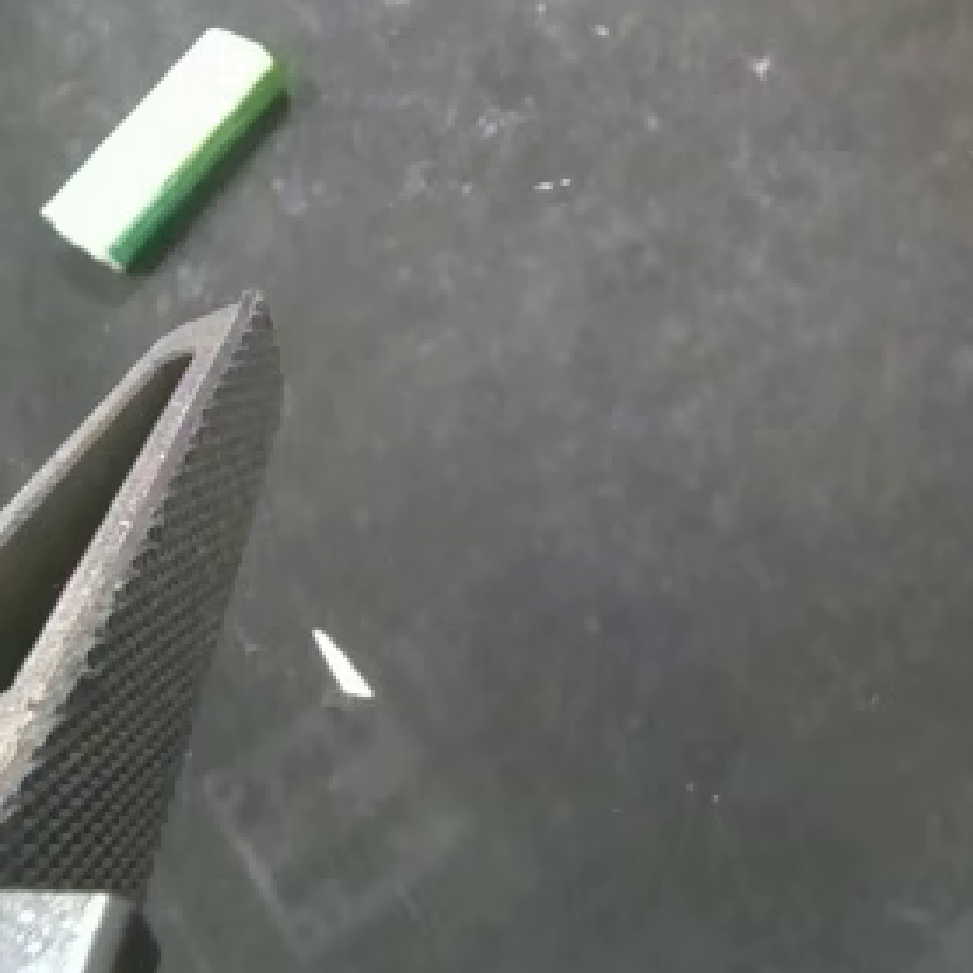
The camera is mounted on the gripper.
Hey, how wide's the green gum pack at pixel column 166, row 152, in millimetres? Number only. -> 33
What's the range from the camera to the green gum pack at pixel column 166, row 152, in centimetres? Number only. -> 34.4
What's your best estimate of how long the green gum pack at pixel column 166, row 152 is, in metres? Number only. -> 0.084
